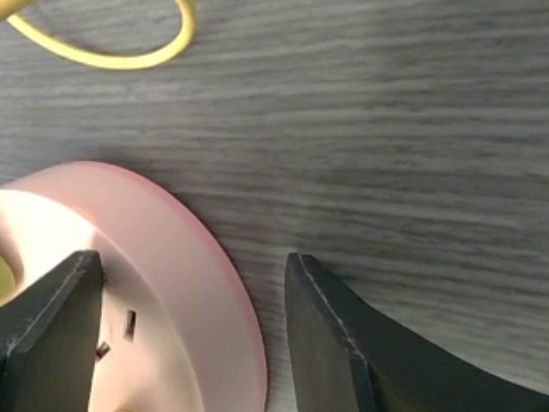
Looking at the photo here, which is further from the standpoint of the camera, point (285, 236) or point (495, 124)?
point (285, 236)

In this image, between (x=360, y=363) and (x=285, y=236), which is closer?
(x=360, y=363)

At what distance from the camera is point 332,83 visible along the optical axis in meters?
0.135

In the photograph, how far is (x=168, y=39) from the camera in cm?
15.4

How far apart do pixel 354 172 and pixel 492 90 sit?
0.032 meters

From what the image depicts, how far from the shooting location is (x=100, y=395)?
6.35 inches

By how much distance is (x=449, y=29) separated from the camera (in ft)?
0.389

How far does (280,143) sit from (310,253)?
0.026 metres

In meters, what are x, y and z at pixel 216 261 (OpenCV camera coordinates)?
(-0.014, 0.013, 0.159)

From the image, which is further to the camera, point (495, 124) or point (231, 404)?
point (231, 404)

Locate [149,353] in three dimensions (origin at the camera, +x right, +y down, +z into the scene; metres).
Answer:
(-0.028, 0.033, 0.148)

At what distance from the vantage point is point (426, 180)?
0.426ft

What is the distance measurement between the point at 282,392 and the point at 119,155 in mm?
75

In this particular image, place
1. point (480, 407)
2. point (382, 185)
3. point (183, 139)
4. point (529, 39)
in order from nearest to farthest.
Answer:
point (480, 407) < point (529, 39) < point (382, 185) < point (183, 139)

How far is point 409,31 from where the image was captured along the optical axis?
4.83 inches

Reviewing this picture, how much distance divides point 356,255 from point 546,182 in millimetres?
42

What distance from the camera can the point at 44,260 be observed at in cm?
15.5

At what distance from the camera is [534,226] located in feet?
0.398

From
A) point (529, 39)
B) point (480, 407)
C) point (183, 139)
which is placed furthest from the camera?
point (183, 139)

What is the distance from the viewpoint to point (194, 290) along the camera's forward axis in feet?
0.491

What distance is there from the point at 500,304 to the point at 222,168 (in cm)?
6.7

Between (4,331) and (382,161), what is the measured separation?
78mm

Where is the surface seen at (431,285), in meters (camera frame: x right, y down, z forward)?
(0.031, 0.016, 0.136)
